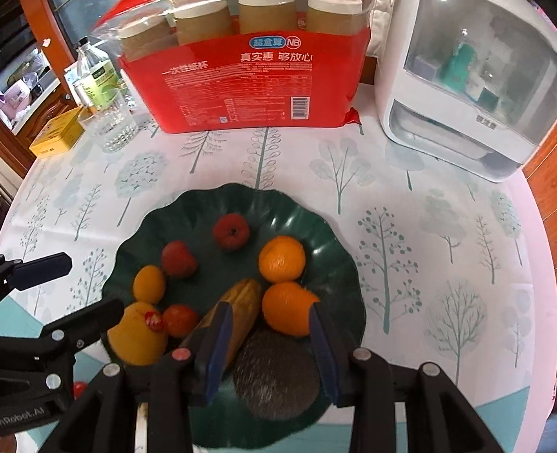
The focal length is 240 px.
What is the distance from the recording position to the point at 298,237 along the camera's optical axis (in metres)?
0.215

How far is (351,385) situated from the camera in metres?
0.064

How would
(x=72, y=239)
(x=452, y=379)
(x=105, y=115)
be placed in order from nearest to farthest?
(x=452, y=379), (x=72, y=239), (x=105, y=115)

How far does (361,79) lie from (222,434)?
531 mm

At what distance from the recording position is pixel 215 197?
231 millimetres

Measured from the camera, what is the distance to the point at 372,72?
34.0 centimetres

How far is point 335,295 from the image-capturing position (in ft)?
0.618

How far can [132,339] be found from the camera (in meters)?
0.144

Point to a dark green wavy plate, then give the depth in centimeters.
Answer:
(319, 250), 20.6 centimeters

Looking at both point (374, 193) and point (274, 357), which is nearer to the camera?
point (274, 357)

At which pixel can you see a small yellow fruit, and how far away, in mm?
(149, 284), 185 mm

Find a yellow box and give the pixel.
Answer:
[56,135]

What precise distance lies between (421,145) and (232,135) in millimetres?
264

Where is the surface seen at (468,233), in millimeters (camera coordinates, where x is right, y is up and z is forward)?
(235, -3, 228)

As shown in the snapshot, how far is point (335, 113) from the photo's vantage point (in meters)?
0.281

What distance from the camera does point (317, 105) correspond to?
0.267 meters

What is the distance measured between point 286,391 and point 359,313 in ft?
0.278

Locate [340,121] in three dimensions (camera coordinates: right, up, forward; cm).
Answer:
(8.4, 14.4, 29.7)

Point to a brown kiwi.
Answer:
(275, 374)

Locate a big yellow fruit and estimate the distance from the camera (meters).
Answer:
[137,335], 0.146 meters

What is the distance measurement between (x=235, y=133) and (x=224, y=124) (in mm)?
21

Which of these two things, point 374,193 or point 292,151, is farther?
point 292,151

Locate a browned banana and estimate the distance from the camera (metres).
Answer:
(244,309), 0.160 metres
